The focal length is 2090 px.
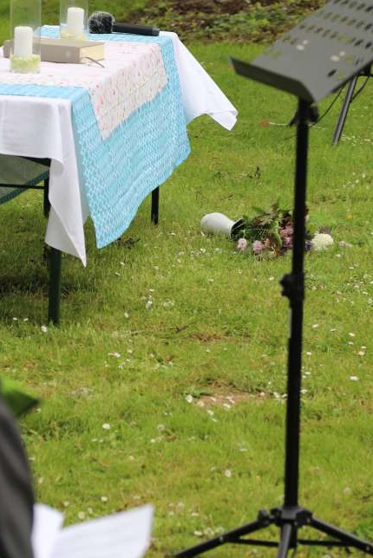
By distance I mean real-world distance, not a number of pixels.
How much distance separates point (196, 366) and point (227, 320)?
86 cm

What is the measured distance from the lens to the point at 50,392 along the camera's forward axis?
807 centimetres

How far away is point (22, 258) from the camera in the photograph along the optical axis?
10561 millimetres

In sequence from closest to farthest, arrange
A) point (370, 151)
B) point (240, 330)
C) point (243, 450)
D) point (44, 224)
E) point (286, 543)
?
point (286, 543) < point (243, 450) < point (240, 330) < point (44, 224) < point (370, 151)

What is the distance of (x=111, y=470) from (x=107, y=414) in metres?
0.72

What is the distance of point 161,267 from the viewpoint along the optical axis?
10.6m

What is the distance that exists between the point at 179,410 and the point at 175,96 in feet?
13.7

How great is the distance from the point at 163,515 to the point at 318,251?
4621 millimetres

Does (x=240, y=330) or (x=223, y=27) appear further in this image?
(x=223, y=27)

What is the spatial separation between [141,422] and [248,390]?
75cm

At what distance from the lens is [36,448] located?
7.31m

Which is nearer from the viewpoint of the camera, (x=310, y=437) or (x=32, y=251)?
(x=310, y=437)

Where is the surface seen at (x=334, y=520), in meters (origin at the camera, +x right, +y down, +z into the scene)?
(0.46, 0.76, 6.59)

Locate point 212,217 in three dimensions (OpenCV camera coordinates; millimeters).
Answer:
(142, -340, 11620)

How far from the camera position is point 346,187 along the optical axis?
13202mm

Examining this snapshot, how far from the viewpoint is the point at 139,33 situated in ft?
37.7

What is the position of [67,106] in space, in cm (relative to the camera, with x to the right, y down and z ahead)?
(-48, -70, 843)

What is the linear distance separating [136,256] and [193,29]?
33.6ft

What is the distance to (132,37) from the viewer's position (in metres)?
11.3

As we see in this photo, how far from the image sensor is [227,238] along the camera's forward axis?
37.5 ft

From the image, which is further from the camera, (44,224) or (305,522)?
(44,224)

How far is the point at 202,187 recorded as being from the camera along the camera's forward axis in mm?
13338

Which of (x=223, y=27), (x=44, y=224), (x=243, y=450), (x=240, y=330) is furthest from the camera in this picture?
(x=223, y=27)
